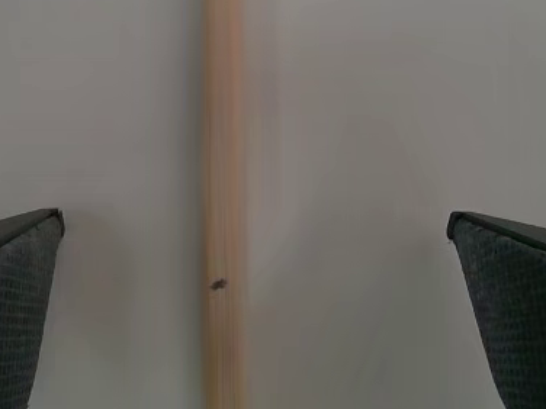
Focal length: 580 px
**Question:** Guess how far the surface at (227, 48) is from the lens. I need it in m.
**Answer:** 0.104 metres

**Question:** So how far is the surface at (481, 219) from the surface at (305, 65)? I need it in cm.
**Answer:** 4.2 centimetres

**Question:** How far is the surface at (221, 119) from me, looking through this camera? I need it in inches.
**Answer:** 4.0 inches

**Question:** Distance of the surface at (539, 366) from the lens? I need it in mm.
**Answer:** 79 millimetres

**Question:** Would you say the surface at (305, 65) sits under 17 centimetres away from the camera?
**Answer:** Yes

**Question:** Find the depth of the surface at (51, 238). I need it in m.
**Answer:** 0.089 metres

